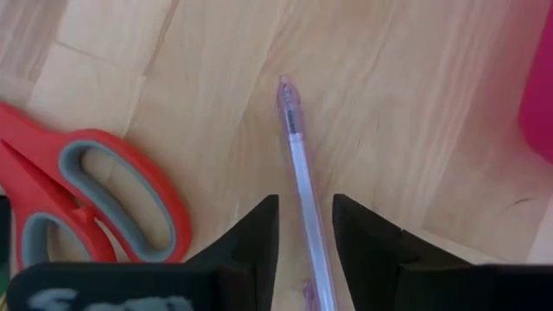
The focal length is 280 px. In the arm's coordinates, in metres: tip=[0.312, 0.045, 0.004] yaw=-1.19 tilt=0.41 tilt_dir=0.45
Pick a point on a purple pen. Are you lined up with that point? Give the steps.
Purple pen: at (297, 148)
Spot straight below the gripper: (303, 201)
Gap right in the image ≈ -0.002 m
Gap up in the image ≈ 0.024 m
Image right, in the arm's axes = (cos(yaw), sin(yaw)) = (cos(-1.19), sin(-1.19)) = (0.372, -0.928)
Image up, in the arm's axes = (-sin(yaw), cos(yaw)) = (0.928, 0.372)
Move = gap right × image right + gap up × image up = -0.002 × (0.372, -0.928) + 0.024 × (0.928, 0.372) = (0.022, 0.011) m
New position = tip + move = (0.312, 0.045) + (0.022, 0.011) = (0.334, 0.056) m
Length of the move = √(0.022² + 0.011²) = 0.025 m
Lined up (within 0.02 m)? 0.025 ≥ 0.02, so no
